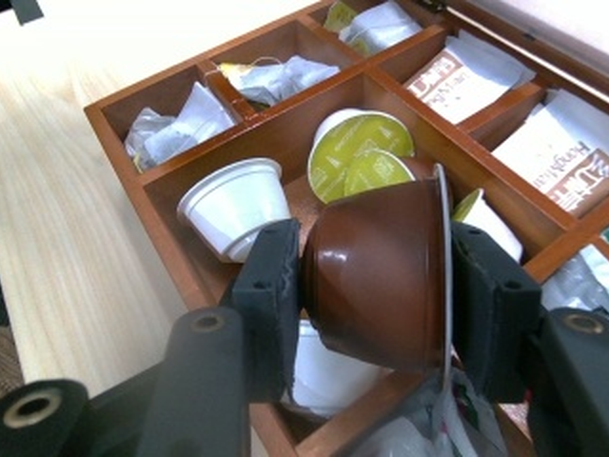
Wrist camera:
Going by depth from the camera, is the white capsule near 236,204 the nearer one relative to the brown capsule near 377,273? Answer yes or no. No
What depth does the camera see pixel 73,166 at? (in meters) The distance between the camera and pixel 73,166 comes out to 0.264 m.
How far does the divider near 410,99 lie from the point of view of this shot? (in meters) The camera sees the divider near 410,99 at a depth of 0.190 m.
